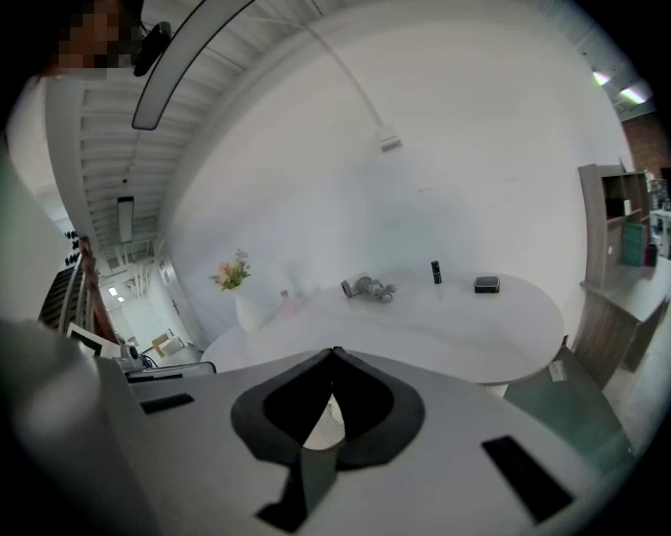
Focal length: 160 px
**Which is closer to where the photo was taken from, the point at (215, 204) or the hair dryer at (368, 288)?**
The hair dryer at (368, 288).

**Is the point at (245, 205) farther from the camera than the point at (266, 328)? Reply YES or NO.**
YES.

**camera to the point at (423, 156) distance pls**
51.7 centimetres.

